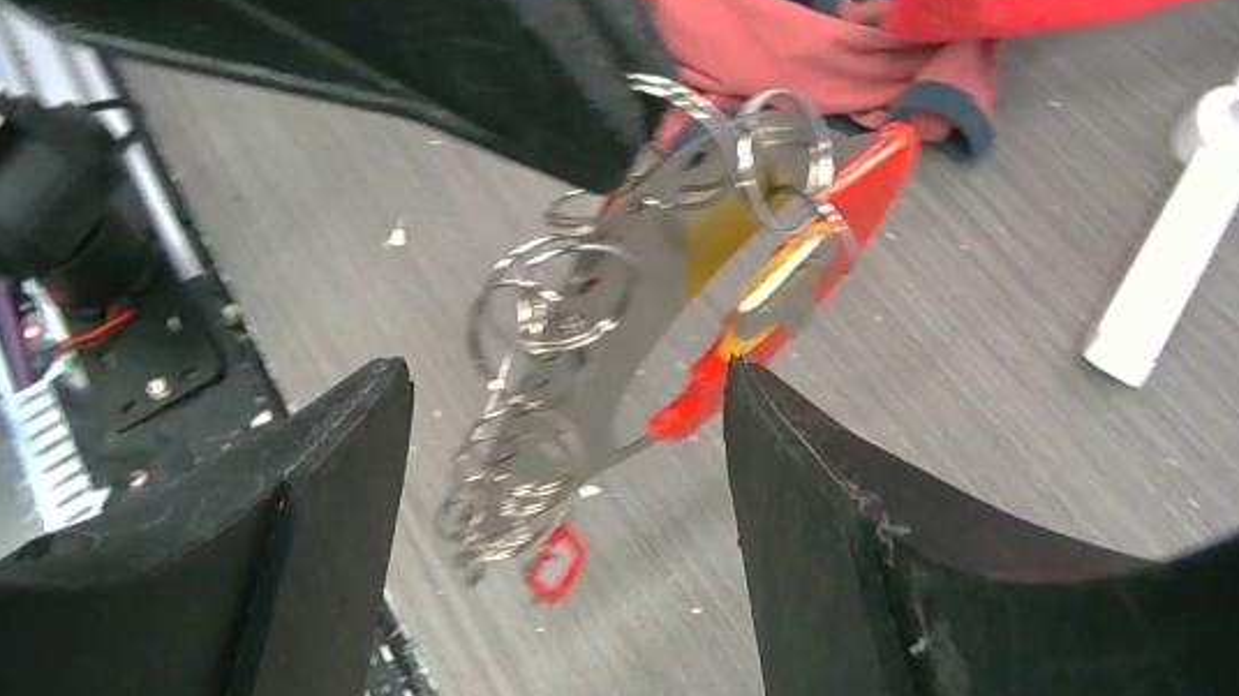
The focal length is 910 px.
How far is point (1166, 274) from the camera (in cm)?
48.8
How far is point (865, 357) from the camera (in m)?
0.498
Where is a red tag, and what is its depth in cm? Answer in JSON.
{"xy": [555, 567], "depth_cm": 45.8}
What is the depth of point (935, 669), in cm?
6.2
